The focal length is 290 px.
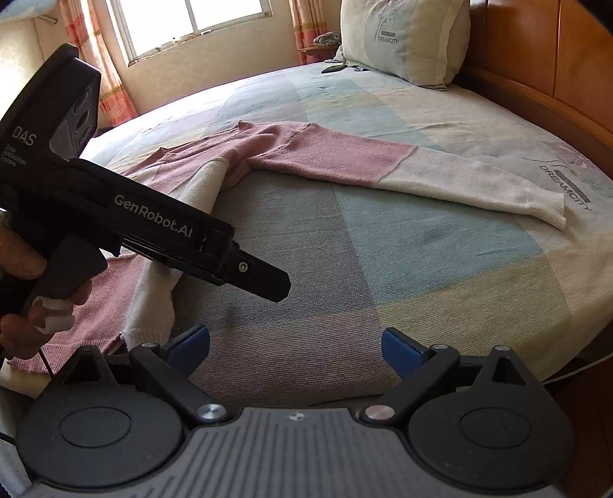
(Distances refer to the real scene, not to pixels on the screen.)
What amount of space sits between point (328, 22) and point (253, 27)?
0.65 metres

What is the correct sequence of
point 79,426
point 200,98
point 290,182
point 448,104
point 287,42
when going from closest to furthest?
point 79,426
point 290,182
point 448,104
point 200,98
point 287,42

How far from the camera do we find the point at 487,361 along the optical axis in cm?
7.2

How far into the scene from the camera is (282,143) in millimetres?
421

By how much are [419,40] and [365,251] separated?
697 millimetres

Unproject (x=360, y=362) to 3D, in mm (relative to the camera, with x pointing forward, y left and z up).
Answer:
(181, -42, -66)

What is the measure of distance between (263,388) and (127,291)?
184 mm

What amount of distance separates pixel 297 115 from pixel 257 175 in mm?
265

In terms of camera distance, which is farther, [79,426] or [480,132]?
[480,132]

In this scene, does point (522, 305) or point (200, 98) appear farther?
point (200, 98)

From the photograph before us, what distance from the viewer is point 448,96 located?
1.764 feet

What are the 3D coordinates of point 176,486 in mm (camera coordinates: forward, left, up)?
(35, 21, -38)

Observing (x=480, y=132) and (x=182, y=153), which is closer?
(x=480, y=132)

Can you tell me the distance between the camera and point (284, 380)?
0.18 metres

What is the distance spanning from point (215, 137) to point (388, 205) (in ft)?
1.38

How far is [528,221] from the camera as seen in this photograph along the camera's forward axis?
22.0 centimetres

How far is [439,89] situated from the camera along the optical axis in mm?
586

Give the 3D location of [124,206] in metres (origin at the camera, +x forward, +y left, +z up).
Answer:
(0.093, 0.065, 0.022)

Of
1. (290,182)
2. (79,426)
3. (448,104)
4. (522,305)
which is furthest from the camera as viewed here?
(448,104)

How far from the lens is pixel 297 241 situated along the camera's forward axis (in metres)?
0.27

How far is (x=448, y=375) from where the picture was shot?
0.07 meters

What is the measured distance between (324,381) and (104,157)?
1013mm

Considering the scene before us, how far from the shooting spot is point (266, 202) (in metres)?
0.33
